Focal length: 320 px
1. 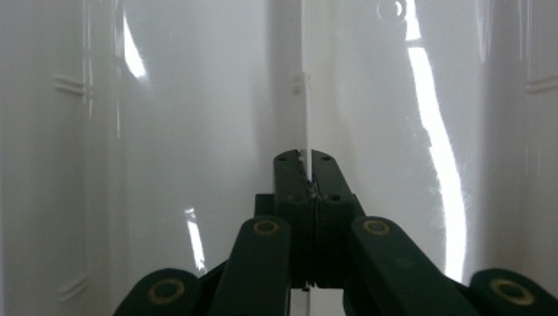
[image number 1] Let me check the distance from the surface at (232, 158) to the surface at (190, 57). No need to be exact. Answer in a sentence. The estimated distance from the surface at (190, 57) to the surface at (232, 158) is 6 centimeters.
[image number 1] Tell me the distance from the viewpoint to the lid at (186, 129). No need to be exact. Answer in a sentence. The estimated depth of the lid at (186, 129) from the camera is 18 centimeters.
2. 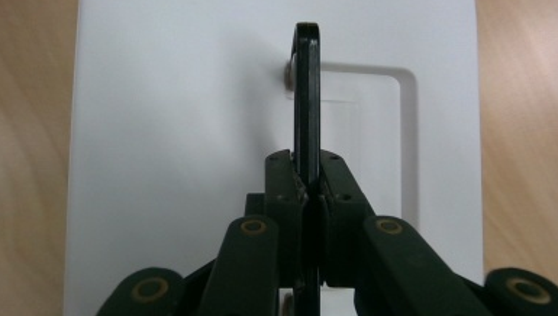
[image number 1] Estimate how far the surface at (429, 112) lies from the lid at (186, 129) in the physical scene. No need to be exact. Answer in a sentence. The Euclidean distance from the lid at (186, 129) to the surface at (429, 112) measures 14 centimeters.
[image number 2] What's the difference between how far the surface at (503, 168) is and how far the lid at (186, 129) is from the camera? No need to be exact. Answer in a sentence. The offset in depth of the surface at (503, 168) relative to the lid at (186, 129) is 6 centimeters.
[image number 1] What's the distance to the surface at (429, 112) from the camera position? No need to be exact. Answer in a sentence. Measured from the camera, the surface at (429, 112) is 18 centimeters away.
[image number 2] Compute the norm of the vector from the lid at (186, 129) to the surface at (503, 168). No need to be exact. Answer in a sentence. The distance from the lid at (186, 129) to the surface at (503, 168) is 21 centimeters.
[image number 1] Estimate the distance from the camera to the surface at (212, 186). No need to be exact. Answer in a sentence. The z-distance from the camera to the surface at (212, 186) is 18 centimeters.
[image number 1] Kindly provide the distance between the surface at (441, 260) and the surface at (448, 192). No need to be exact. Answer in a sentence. The direct distance between the surface at (441, 260) and the surface at (448, 192) works out to 4 centimeters.
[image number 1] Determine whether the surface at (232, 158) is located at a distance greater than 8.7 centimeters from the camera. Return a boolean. true
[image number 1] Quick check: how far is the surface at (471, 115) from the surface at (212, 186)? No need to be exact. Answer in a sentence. The actual distance between the surface at (471, 115) and the surface at (212, 186) is close to 16 centimeters.
